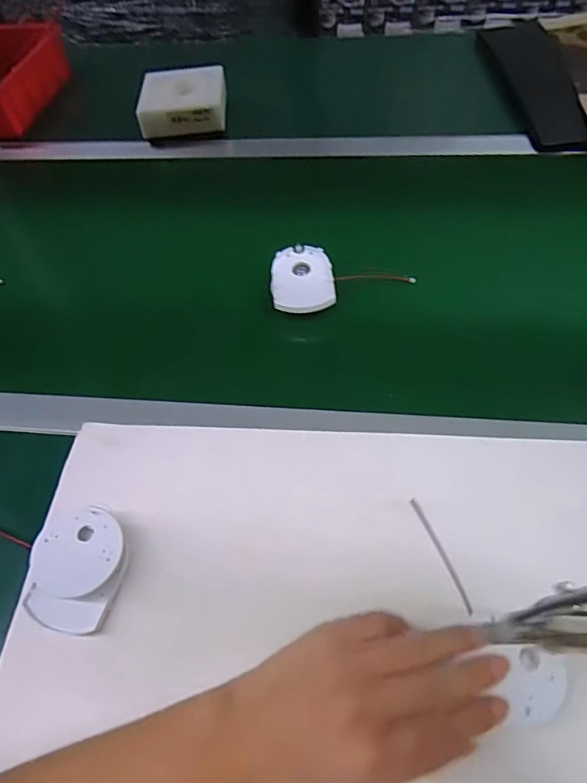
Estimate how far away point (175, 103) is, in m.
0.724
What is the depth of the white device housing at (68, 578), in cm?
37.7
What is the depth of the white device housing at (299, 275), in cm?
52.7
